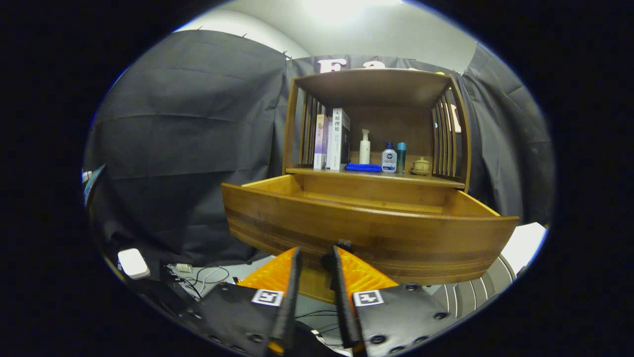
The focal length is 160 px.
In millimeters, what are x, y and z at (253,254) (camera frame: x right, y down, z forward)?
(-487, 571, 1001)

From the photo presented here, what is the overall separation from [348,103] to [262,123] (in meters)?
0.614

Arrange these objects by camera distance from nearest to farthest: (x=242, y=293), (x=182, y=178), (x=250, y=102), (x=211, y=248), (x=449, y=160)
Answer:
(x=242, y=293) → (x=449, y=160) → (x=182, y=178) → (x=211, y=248) → (x=250, y=102)

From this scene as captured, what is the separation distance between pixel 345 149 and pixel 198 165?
777mm

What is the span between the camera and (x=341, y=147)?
580 millimetres

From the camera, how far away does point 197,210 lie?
705mm

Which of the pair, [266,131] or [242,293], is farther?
[266,131]

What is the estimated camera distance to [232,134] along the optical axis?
2.803 ft

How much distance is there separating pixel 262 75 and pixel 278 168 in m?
0.915

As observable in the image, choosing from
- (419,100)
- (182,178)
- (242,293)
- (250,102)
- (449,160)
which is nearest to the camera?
(242,293)

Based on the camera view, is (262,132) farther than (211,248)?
Yes

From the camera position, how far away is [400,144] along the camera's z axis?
58.0 cm

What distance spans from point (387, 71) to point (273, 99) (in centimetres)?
96.7

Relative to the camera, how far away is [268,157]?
1.020m

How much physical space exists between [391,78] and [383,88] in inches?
3.27

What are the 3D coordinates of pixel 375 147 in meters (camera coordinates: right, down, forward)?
(0.254, -0.201, 0.712)

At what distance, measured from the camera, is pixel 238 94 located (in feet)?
2.722

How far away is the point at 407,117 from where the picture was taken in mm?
629

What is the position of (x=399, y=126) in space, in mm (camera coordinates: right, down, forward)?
(369, -314, 653)

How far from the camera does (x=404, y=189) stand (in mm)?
435

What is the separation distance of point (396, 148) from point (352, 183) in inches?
13.91

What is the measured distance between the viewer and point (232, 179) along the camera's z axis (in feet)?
2.938

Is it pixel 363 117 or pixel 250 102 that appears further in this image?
pixel 250 102
